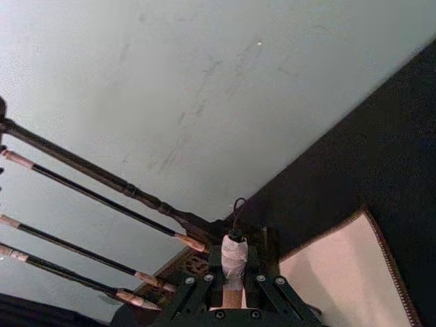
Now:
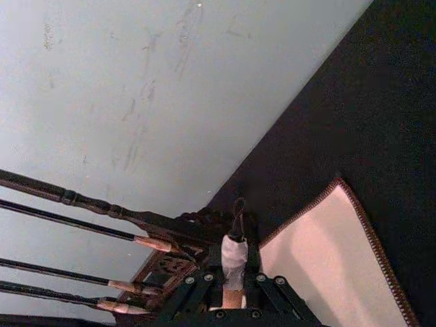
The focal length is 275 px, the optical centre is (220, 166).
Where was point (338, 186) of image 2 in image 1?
[363, 215]
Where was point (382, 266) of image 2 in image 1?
[396, 283]
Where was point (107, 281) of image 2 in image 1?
[134, 272]
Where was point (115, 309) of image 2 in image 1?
[132, 300]
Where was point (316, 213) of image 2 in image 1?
[339, 235]
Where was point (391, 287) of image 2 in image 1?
[402, 301]
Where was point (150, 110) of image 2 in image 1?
[195, 124]
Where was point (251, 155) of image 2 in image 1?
[277, 177]
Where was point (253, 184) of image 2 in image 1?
[277, 203]
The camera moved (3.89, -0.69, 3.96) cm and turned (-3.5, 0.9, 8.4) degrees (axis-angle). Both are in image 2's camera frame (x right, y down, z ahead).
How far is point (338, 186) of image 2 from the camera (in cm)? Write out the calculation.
Same point in image 1: (363, 215)
Lens distortion: small
Without the rotation = (363, 215) rotated by (3.5, -0.9, -8.4) degrees = (361, 177)
Shift in x = 361 - 338 = 23 px
Pixels from centre = 361 - 220 = 141 px
Depth = (focal length × move right - pixels from centre × move ahead) / shift = (275 × 3.89 - 141 × 3.96) / 23 = (1069.75 - 558.36) / 23 = 511.39 / 23 = 22.2 cm
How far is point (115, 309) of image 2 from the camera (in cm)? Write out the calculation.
Same point in image 1: (132, 300)
Lens distortion: small
Without the rotation = (132, 300) rotated by (3.5, -0.9, -8.4) degrees = (149, 292)
Shift in x = 149 - 115 = 34 px
Pixels from centre = 149 - 220 = -71 px
Depth = (focal length × move right - pixels from centre × move ahead) / shift = (275 × 3.89 - (-71) × 3.96) / 34 = (1069.75 - (-281.16)) / 34 = 1350.91 / 34 = 39.7 cm
